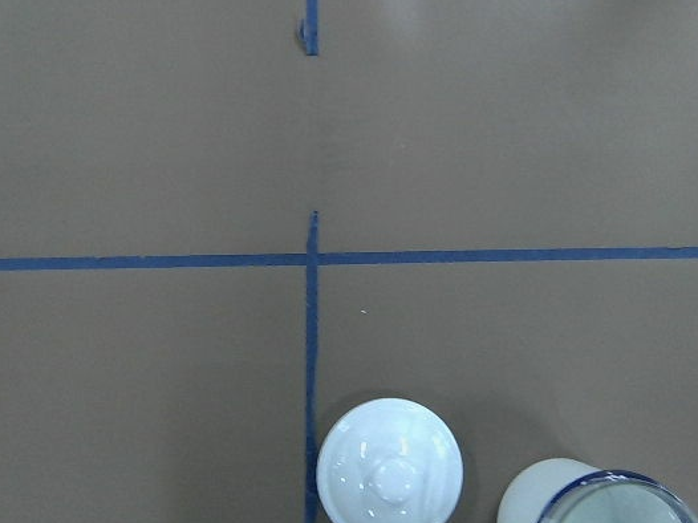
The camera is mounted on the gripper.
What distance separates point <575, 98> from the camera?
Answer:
Roughly 0.519 meters.
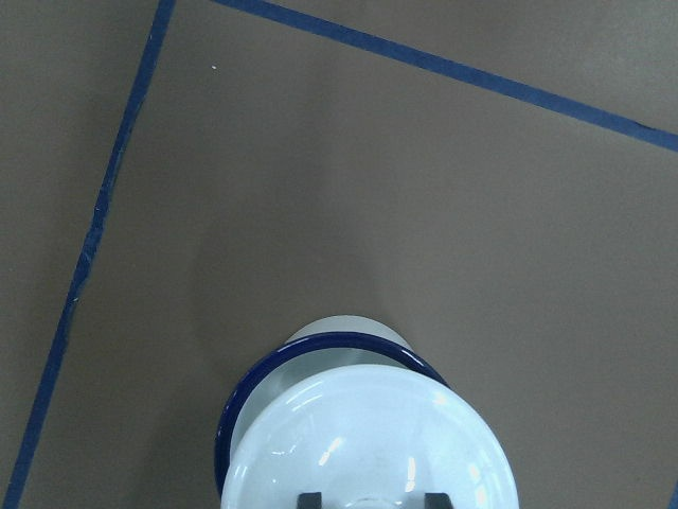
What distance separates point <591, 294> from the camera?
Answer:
Roughly 0.301 meters.
